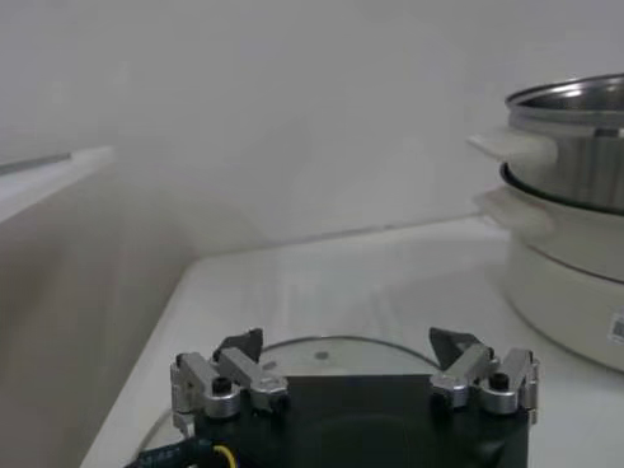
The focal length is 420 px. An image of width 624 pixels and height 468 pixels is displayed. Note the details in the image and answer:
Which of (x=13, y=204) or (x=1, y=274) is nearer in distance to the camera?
(x=13, y=204)

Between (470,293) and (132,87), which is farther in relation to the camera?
(132,87)

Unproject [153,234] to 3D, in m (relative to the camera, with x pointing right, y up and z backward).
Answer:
(-0.263, -0.001, -0.701)

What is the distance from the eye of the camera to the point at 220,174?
0.670 meters

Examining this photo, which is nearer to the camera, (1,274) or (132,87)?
(132,87)

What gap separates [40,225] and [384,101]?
1.919ft

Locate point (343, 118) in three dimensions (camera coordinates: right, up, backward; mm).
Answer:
(50, 178, -647)

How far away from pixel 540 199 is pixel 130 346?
72.6cm

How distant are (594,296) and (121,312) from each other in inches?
28.17

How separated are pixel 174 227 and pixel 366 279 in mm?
337

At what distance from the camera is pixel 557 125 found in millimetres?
314

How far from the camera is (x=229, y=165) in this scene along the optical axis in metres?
0.665

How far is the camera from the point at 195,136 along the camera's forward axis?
645mm

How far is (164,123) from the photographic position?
0.635m

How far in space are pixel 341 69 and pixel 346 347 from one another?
40.9 centimetres

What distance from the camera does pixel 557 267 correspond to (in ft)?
1.163

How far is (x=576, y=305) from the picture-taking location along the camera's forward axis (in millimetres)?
343

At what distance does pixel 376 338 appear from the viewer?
1.420 feet

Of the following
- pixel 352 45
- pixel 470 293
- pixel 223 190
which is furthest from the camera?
pixel 223 190

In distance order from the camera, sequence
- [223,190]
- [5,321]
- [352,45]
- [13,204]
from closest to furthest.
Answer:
1. [13,204]
2. [352,45]
3. [223,190]
4. [5,321]

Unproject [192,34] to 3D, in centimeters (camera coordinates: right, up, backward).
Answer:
(-16.8, 27.9, -59.2)

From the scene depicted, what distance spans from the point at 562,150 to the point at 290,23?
1.398 feet

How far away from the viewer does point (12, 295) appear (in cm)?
72.9
